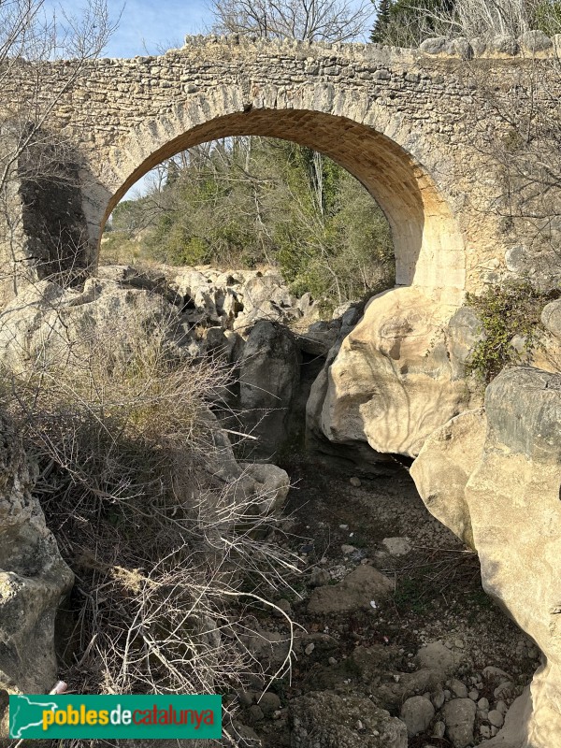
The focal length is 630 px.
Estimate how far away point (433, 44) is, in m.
7.277
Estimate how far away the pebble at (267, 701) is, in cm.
404.3
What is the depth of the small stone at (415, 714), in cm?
407.0
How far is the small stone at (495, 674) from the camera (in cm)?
448.4
